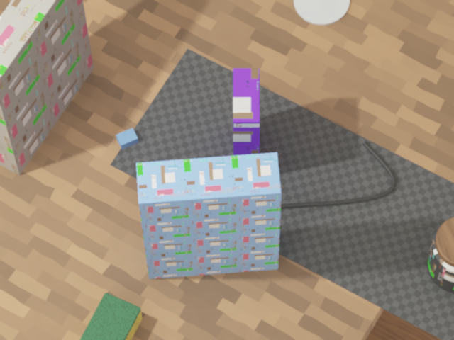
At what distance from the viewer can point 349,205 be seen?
2.612 metres

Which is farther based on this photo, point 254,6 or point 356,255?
point 254,6

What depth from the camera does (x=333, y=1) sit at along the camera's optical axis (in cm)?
275.3

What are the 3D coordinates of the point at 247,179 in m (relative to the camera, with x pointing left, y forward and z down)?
(-0.027, 2.338, 0.012)

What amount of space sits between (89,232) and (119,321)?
0.164m

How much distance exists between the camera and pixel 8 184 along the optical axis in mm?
2633

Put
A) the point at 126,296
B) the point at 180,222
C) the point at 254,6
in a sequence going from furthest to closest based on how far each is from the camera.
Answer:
the point at 254,6, the point at 126,296, the point at 180,222

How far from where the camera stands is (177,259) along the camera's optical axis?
2.509m

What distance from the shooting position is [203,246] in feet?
8.110

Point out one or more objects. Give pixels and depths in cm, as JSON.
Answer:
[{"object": "block", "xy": [127, 138], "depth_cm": 264.5}]

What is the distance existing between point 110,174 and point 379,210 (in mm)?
395

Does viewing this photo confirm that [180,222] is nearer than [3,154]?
Yes

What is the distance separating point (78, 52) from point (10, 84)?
20.9cm

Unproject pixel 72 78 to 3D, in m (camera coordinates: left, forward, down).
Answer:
(0.226, 2.646, -0.135)

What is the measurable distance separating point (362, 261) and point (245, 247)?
19.1cm

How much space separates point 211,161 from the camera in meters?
2.349

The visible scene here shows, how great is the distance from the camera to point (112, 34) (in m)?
2.736

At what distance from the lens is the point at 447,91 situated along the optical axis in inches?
105.92
